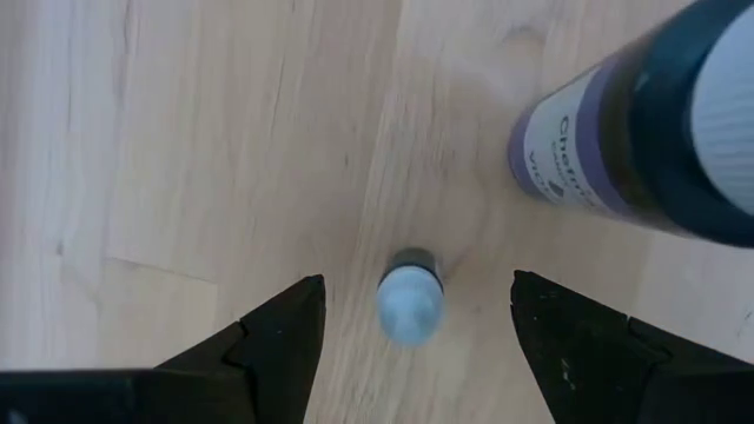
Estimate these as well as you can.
Query: To point my fingers straight at the dark bottle at [632, 145], up or down in my image?
(A) up
(B) down
Result: (A) up
Query: how far away is the white cap at [409, 292] from the camera in this shot
(A) 177 millimetres
(B) 89 millimetres
(C) 45 millimetres
Result: (B) 89 millimetres
Query: Should the hand be moved left or right to match up with the dark bottle at [632, 145]?
(A) left
(B) right
Result: (B) right
Query: If I wanted my jaws lined up with the white cap at [409, 292], how far would I slide sideways?
Result: 3 millimetres left
